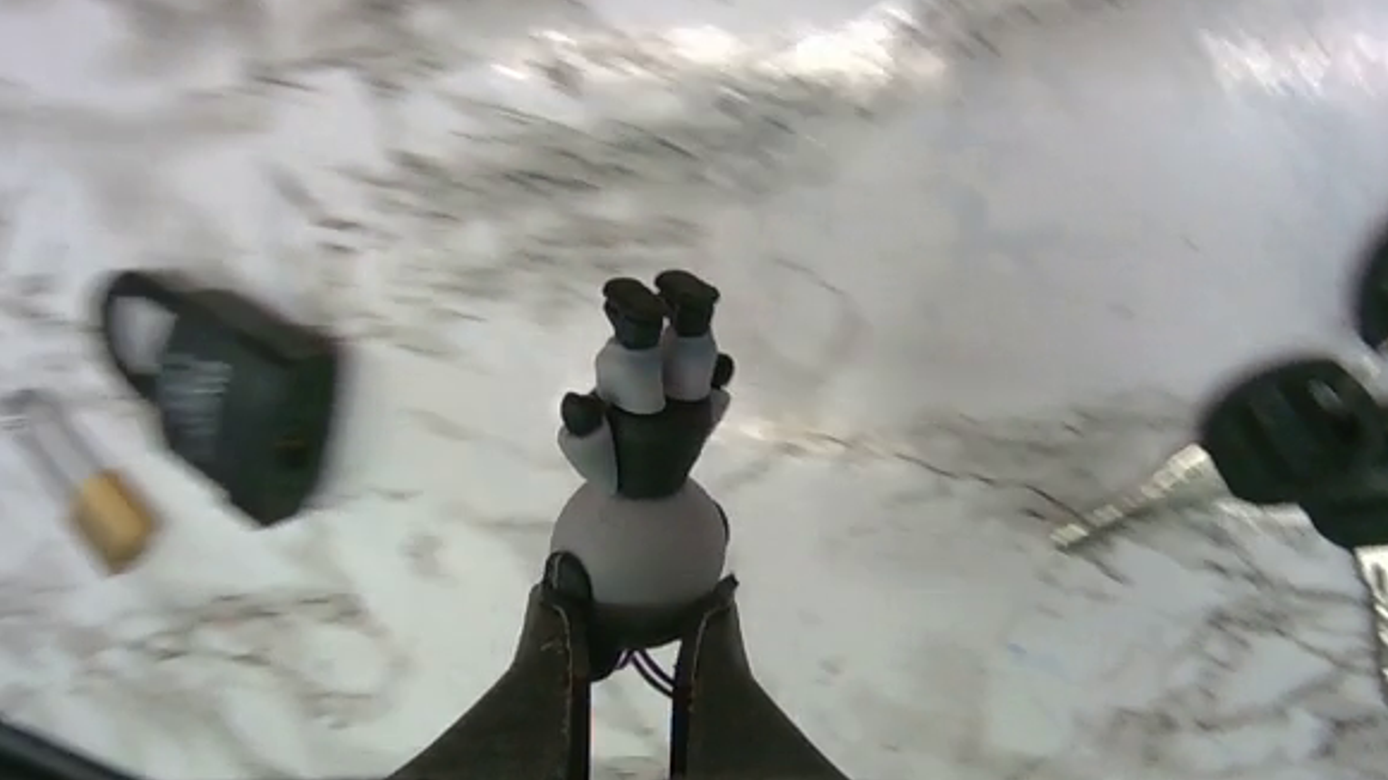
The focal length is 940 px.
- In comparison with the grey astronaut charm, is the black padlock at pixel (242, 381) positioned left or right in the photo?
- left
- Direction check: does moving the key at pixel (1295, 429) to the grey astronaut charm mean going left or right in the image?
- left
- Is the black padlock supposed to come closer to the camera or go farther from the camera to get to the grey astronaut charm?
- closer
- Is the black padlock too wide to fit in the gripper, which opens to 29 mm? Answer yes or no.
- yes
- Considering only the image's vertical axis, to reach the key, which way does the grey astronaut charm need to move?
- up
